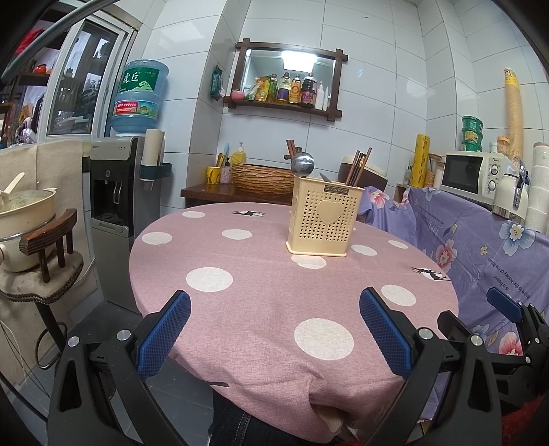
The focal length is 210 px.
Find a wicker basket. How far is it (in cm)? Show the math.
Position in the image: (264, 180)
Endpoints: (260, 194), (263, 166)
Size in pixels = sqrt((263 - 260)^2 + (194 - 166)^2) = 28 px
True size ≈ 13.4 cm
Depth = focal length * true size / size in pixels = 210 * 13.4 / 28 = 100.5 cm
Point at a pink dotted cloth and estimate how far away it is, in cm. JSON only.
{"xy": [275, 326], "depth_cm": 22.8}
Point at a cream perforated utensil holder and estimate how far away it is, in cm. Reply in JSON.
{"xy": [325, 209], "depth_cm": 40.7}
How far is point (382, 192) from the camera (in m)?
0.941
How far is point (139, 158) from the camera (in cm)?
76.3
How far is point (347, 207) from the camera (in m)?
0.411
